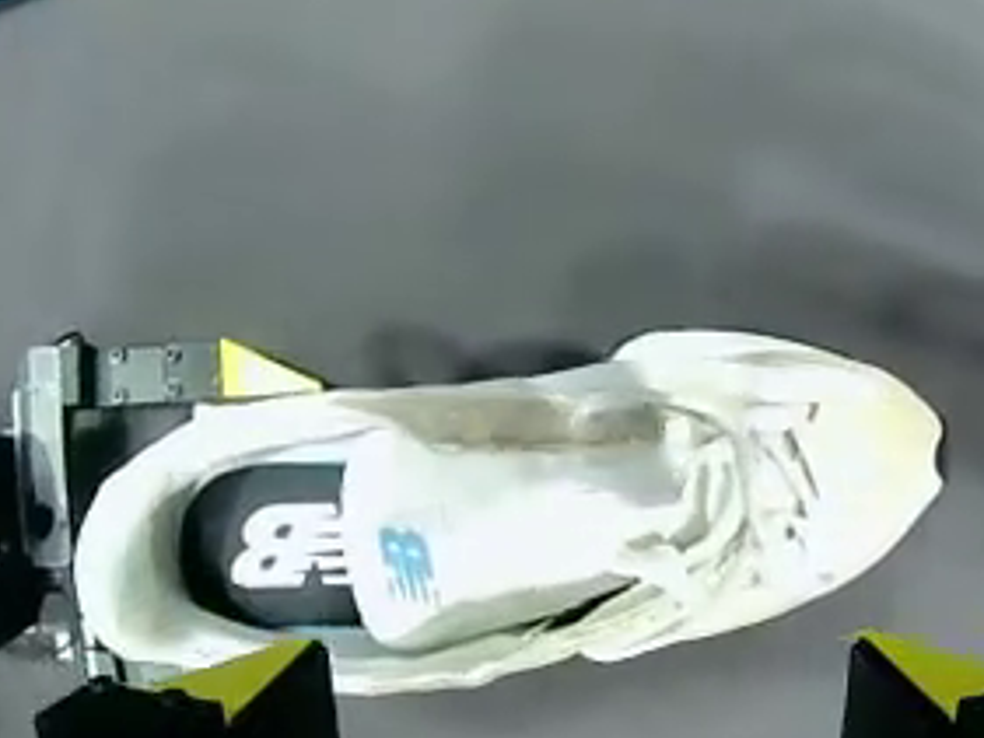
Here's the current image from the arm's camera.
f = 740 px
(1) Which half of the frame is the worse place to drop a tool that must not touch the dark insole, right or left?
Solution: left
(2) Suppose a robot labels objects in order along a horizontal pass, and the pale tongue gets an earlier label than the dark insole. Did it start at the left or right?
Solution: right
